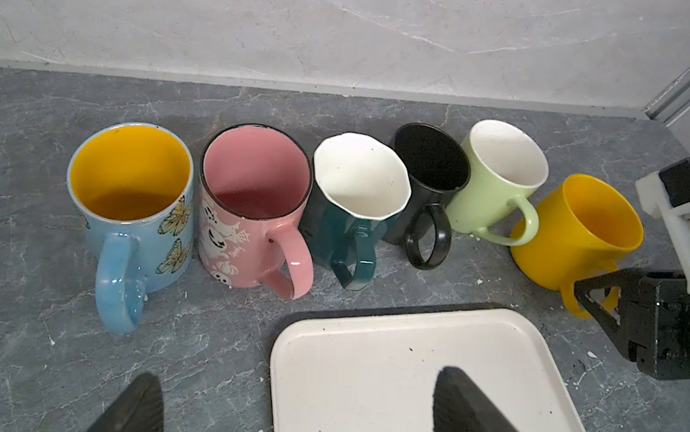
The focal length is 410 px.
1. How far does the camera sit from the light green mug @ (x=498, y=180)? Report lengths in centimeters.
About 40.2 centimeters.
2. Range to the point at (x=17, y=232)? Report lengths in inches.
The camera is 13.3 inches from the point at (x=17, y=232).
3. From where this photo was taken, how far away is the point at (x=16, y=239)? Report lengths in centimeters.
The point at (x=16, y=239) sits about 33.4 centimeters away.
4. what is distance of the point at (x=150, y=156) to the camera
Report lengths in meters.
Approximately 0.311 meters.
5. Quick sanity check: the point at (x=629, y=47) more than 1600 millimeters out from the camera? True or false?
false
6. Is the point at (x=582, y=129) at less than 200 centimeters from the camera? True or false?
true
